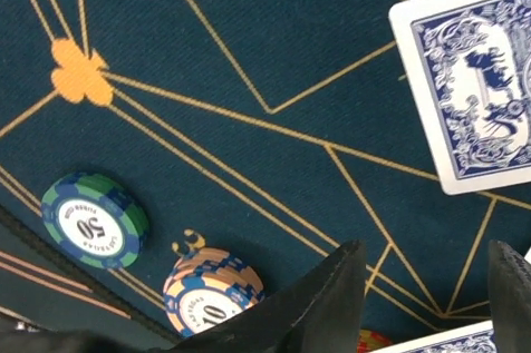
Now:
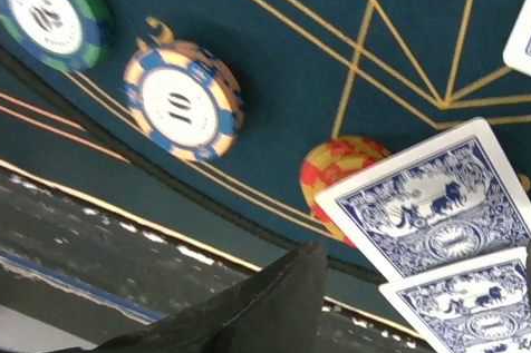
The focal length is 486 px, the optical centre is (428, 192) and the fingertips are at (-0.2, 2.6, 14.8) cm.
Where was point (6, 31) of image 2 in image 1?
[47, 232]
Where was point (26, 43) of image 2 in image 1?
[64, 244]
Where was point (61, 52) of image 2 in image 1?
[99, 254]
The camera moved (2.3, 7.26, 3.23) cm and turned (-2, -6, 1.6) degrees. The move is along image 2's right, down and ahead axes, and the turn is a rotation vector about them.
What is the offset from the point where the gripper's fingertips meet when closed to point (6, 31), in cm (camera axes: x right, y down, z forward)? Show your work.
Match in image 1: (47, 232)
Lens distortion: small
With the camera's turn undone = (47, 232) rotated by (2, 6, -1.6) degrees = (125, 222)
Shift in y = 222 - 31 = 191 px
Pixels from centre = 222 - 192 = 30 px
Depth = (focal length × move down - pixels from centre × move ahead) / shift = (486 × 7.26 - 30 × 3.23) / 191 = (3528.36 - 96.9) / 191 = 3431.46 / 191 = 18.0 cm
Right of the camera ≈ -15.9 cm
Down from the camera ≈ -6.1 cm
Offset = (right, down, depth) - fingertips = (-15.9, -6.1, 18.0) - (-0.2, 2.6, 14.8) = (-15.7, -8.7, 3.2) cm
Between the fingers? no
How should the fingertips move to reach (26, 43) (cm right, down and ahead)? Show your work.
Match in image 1: (64, 244)
Lens distortion: small
With the camera's turn undone = (64, 244) rotated by (2, 6, -1.6) degrees = (140, 233)
Shift in y = 233 - 43 = 190 px
Pixels from centre = 233 - 192 = 41 px
Depth = (focal length × move down - pixels from centre × move ahead) / shift = (486 × 7.26 - 41 × 3.23) / 190 = (3528.36 - 132.43) / 190 = 3395.93 / 190 = 17.9 cm
Right of the camera ≈ -15.0 cm
Down from the camera ≈ -5.6 cm
Offset = (right, down, depth) - fingertips = (-15.0, -5.6, 17.9) - (-0.2, 2.6, 14.8) = (-14.8, -8.2, 3.1) cm
Between the fingers? no
